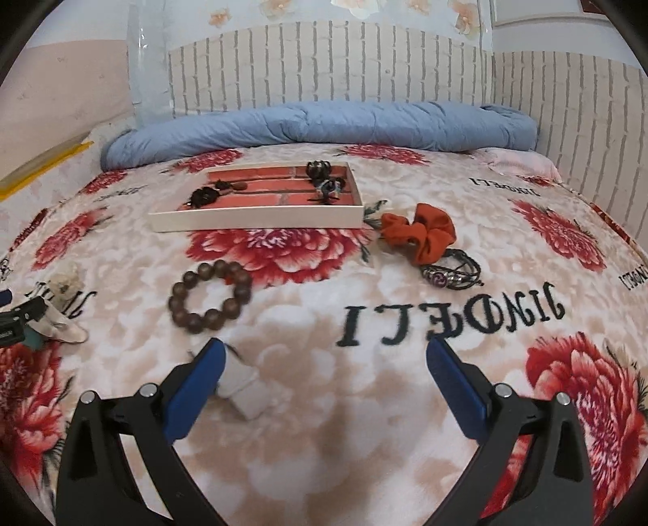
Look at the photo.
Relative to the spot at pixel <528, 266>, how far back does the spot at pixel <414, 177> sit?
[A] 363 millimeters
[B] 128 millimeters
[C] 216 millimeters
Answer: C
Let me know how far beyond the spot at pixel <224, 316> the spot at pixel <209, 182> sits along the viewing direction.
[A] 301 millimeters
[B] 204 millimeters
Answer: A
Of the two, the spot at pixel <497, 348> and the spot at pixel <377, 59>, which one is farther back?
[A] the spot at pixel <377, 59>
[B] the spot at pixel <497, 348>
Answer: A
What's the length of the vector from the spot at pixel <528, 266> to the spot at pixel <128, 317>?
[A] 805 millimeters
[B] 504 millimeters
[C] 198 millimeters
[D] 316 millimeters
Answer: B
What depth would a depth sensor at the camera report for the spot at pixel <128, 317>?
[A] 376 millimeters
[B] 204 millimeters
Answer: B
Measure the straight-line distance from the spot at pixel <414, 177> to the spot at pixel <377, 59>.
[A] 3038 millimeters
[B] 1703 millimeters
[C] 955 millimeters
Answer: C
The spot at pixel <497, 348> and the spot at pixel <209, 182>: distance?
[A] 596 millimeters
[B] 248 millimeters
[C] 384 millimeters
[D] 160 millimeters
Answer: A
